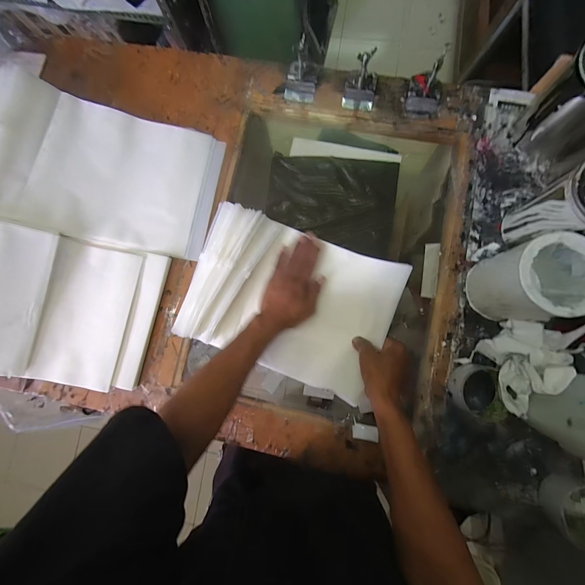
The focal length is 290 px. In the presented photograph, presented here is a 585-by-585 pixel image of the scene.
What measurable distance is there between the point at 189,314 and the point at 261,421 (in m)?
0.23

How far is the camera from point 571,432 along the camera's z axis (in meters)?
0.39

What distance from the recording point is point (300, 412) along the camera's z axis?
0.52 m

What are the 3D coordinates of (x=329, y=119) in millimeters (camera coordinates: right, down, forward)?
(74, -344, 583)

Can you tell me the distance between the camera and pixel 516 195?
1.734 ft

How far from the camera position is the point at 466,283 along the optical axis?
51.5cm

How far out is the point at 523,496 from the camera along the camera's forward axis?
1.538ft

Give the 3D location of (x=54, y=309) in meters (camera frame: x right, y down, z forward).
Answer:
(-0.420, 0.029, 0.518)

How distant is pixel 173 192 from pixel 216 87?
9.44 inches

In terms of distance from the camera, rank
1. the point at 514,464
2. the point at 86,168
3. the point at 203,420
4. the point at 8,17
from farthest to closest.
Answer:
the point at 8,17
the point at 86,168
the point at 514,464
the point at 203,420

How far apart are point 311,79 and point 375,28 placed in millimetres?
1242

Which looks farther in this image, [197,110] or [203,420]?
[197,110]

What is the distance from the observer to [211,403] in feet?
1.28

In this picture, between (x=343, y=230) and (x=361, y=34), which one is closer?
(x=343, y=230)

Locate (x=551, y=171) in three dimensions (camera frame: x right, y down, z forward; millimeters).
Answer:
(462, -217, 524)

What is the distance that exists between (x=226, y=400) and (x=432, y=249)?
0.44 m

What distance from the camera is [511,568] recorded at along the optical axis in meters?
1.02

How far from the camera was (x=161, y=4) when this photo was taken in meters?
1.01

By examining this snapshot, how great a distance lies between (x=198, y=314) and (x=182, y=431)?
0.20 metres

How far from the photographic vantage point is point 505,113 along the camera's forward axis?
21.64 inches

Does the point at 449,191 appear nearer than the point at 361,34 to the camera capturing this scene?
Yes

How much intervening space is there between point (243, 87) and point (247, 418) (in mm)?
647

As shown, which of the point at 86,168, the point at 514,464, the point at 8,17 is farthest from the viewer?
the point at 8,17
